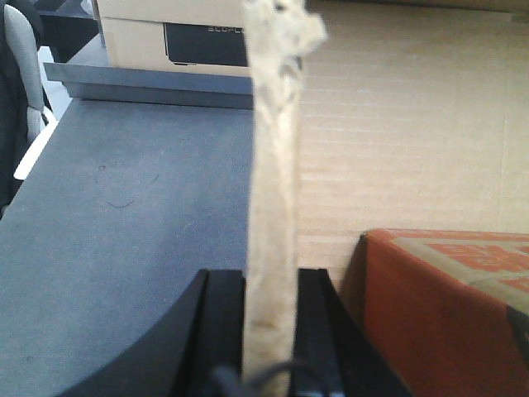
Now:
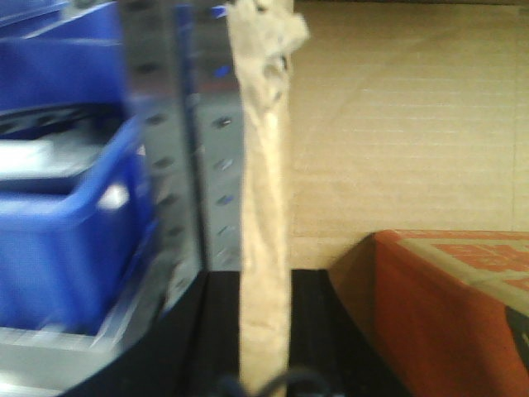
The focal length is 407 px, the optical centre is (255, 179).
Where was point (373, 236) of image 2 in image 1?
[365, 234]
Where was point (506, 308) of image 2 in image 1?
[507, 309]
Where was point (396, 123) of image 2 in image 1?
[390, 124]
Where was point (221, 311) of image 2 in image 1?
on the gripper
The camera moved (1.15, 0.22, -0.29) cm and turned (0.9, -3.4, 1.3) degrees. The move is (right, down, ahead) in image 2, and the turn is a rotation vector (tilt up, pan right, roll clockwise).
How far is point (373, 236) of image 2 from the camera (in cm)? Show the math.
In image 1: (365, 234)
Lens distortion: small
Corrected for the turn = (365, 234) rotated by (-0.9, 3.4, -1.3) degrees = (393, 239)
Shift in x = 393 - 373 = 20 px
Pixels from centre = 393 - 255 = 138 px
Depth = (focal length × move right - pixels from centre × move ahead) / shift = (407 × 1.15 - 138 × (-0.29)) / 20 = (468.05 - (-40.02)) / 20 = 508.07 / 20 = 25.4 cm
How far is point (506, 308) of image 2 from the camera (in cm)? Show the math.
In image 1: (507, 309)
Lens distortion: small
Corrected for the turn = (507, 309) rotated by (-0.9, 3.4, -1.3) degrees = (546, 315)
Shift in x = 546 - 506 = 40 px
Pixels from centre = 546 - 255 = 291 px
Depth = (focal length × move right - pixels from centre × move ahead) / shift = (407 × 1.15 - 291 × (-0.29)) / 40 = (468.05 - (-84.39)) / 40 = 552.44 / 40 = 13.8 cm
